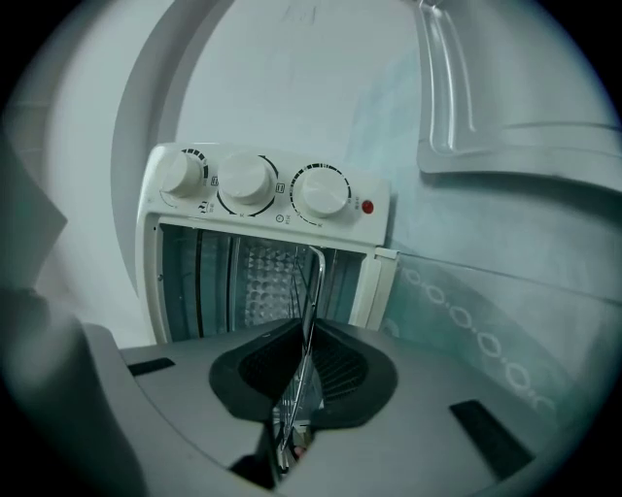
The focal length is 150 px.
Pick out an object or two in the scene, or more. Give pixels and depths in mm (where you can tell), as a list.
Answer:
- wire rack (313, 277)
- red light (366, 206): 125 mm
- glass door (486, 320)
- table (389, 126): 173 mm
- toaster oven (175, 281)
- baking tray (515, 146)

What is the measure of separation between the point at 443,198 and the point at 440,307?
3.46 inches

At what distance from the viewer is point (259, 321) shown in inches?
14.05

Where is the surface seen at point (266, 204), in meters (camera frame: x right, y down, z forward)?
(-0.035, -0.033, 0.111)

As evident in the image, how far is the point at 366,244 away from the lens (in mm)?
131

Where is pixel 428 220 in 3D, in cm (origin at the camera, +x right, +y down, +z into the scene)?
(10.4, -2.2, 10.9)

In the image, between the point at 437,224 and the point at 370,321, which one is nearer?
the point at 437,224

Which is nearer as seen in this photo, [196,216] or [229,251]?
[196,216]

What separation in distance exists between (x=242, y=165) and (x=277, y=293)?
0.32 m

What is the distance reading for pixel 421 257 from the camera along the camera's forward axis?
0.366ft

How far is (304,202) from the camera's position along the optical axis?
0.345 ft

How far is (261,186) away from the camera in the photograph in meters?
0.10

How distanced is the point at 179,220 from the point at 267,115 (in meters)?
0.44

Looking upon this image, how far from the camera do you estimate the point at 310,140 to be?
373 mm

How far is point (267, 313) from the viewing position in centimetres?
35.8

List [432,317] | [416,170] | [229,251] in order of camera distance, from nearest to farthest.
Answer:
[432,317], [416,170], [229,251]

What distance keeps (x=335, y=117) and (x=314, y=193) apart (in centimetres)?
41.8

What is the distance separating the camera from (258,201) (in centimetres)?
10.7
